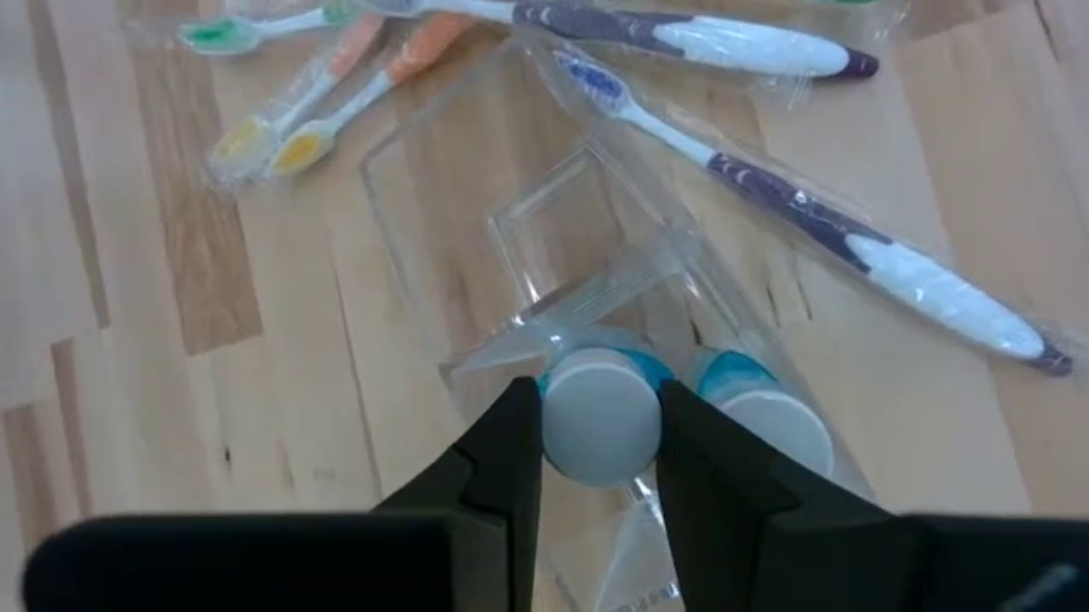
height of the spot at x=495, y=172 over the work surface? It's 0.0 centimetres up.
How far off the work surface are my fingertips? The tips are 9.1 centimetres up.
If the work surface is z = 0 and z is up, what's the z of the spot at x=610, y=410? It's 10.5 centimetres up.
